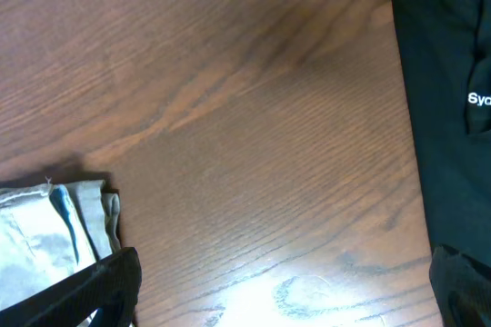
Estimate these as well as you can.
**how far left-right is the dark black garment at x=488, y=50 relative to the hand**
right 181 millimeters

**How far forward is the dark black garment at x=488, y=50, measured from the fingertips along where the gripper points?**
about 206 millimeters

**How far above or below the gripper's pointing line is the dark black garment at x=488, y=50 in the wrist camera image?**
up 54 millimeters

